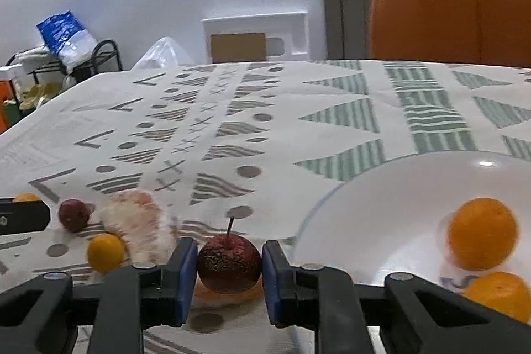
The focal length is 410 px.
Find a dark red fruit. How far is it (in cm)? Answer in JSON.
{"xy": [228, 259], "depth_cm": 12.2}
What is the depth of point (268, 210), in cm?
28.3
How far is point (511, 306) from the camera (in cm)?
13.9
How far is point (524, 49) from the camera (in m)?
0.633
